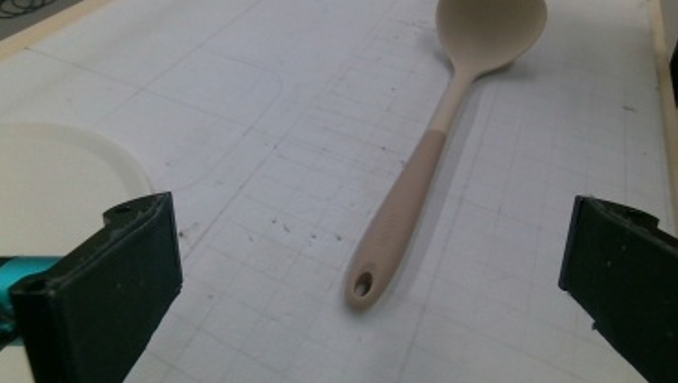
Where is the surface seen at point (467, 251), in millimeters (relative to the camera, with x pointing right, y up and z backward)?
(73, -34, -231)

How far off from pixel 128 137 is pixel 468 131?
246 millimetres

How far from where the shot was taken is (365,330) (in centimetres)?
19.9

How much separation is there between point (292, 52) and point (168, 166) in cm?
15.9

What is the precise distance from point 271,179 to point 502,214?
14.6 centimetres

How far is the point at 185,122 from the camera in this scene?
0.953 ft

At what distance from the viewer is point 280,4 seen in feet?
1.356

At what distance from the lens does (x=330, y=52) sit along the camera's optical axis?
0.358 meters

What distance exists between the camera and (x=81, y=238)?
21.3 centimetres

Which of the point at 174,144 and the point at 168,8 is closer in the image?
the point at 174,144

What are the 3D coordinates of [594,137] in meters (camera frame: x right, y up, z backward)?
(0.190, 0.041, -0.301)

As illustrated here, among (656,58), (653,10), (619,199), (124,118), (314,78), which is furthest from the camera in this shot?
(653,10)

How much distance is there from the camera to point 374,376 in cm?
18.6

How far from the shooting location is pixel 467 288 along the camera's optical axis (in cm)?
21.7

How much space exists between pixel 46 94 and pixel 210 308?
0.236m

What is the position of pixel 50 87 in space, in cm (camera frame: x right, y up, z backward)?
(-23.0, 8.3, -31.1)

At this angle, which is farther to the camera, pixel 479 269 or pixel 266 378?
pixel 479 269

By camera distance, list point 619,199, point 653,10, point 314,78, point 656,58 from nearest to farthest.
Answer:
1. point 619,199
2. point 314,78
3. point 656,58
4. point 653,10

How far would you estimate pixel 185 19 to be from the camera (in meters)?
0.385

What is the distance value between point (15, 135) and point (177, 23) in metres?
0.186

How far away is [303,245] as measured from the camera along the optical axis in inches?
9.00

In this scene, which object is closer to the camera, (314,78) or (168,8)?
(314,78)

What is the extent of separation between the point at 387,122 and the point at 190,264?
0.171 metres
